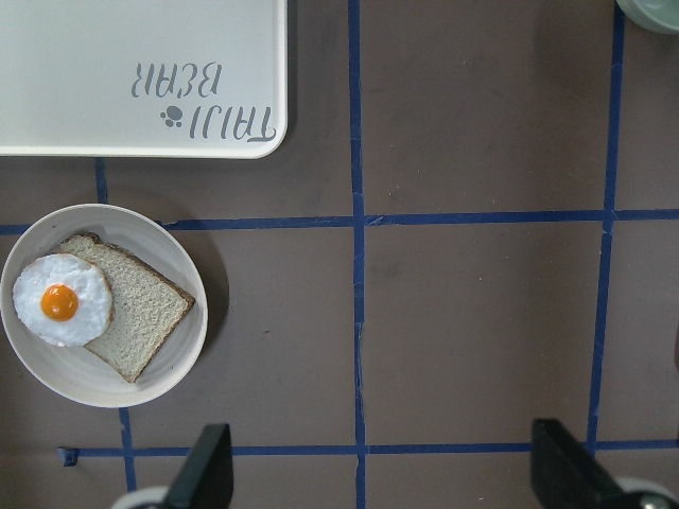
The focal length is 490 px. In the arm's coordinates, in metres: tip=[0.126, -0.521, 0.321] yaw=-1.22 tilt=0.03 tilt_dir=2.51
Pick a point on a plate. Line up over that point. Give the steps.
Plate: pixel (65, 371)
Going straight down, the gripper lands at: (363, 277)
Error right in the picture ≈ -0.298 m
Error up in the picture ≈ -0.091 m
Picture right, in the arm's axes = (cos(yaw), sin(yaw)) = (cos(-1.22), sin(-1.22)) = (0.344, -0.939)
Picture up, in the arm's axes = (-sin(yaw), cos(yaw)) = (0.939, 0.344)
Move = error right × picture right + error up × picture up = -0.298 × (0.344, -0.939) + (-0.091) × (0.939, 0.344) = (-0.188, 0.249) m
New position = tip + move = (0.126, -0.521) + (-0.188, 0.249) = (-0.062, -0.272) m
Length of the move = √((-0.188)² + 0.249²) = 0.312 m
Already lined up (within 0.02 m)? 0.312 ≥ 0.02, so no
